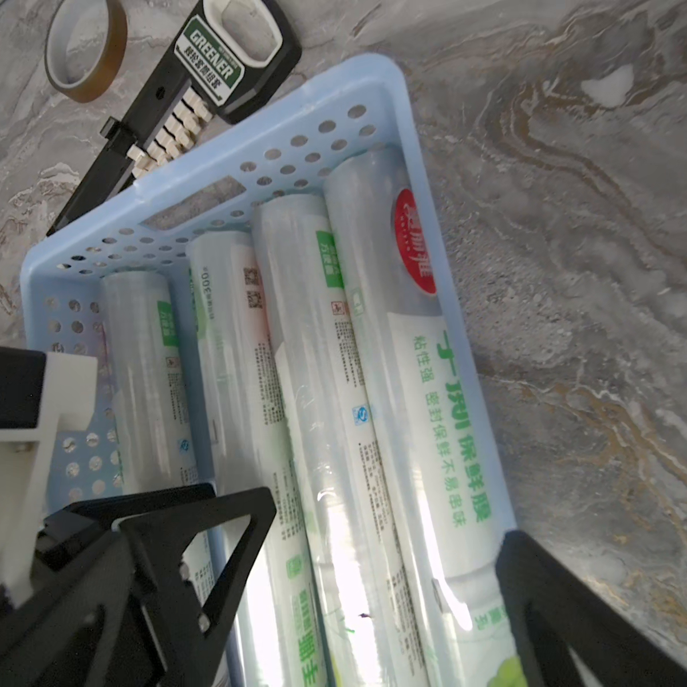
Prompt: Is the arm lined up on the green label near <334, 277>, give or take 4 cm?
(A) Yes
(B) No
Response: A

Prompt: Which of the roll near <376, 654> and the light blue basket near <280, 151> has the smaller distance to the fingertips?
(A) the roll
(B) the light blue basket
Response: A

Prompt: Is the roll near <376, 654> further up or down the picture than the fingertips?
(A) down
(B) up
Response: A

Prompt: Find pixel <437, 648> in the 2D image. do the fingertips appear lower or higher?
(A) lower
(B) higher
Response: B

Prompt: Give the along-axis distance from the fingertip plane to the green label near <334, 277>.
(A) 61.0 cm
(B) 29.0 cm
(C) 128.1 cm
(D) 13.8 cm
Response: D

